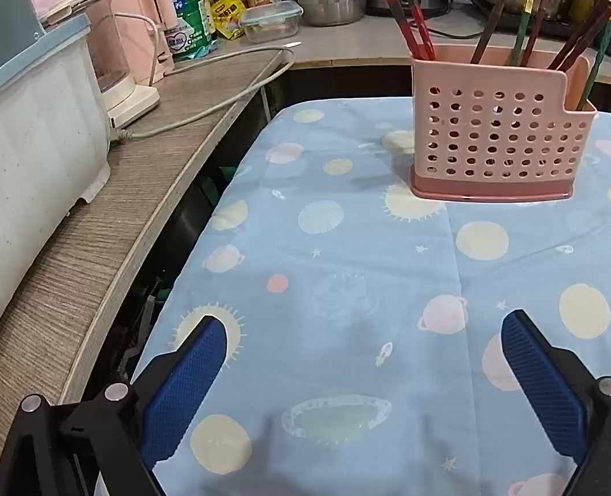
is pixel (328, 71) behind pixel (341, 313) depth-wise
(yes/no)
yes
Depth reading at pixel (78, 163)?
29.3 centimeters
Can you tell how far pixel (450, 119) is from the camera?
27.7 centimeters
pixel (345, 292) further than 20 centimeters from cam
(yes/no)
yes
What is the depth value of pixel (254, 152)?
45.3 centimeters
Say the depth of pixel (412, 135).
42.0 centimeters
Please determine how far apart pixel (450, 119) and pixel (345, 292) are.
17.7 centimeters
